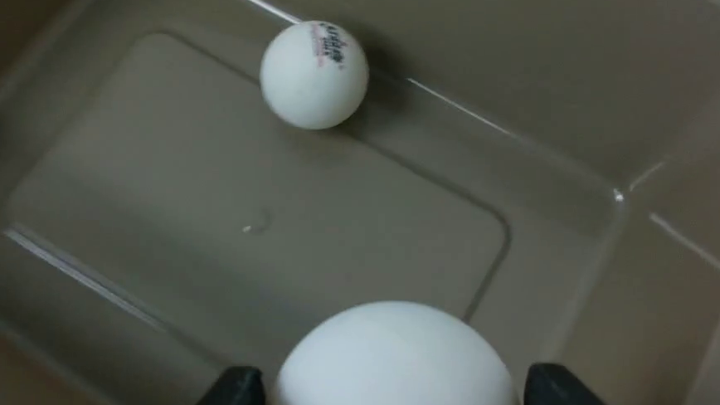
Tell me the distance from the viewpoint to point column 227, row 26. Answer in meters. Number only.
0.321
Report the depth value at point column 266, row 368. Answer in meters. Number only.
0.265
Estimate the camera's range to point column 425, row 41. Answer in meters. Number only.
0.299
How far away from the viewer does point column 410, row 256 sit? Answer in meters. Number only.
0.282
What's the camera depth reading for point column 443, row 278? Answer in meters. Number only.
0.279
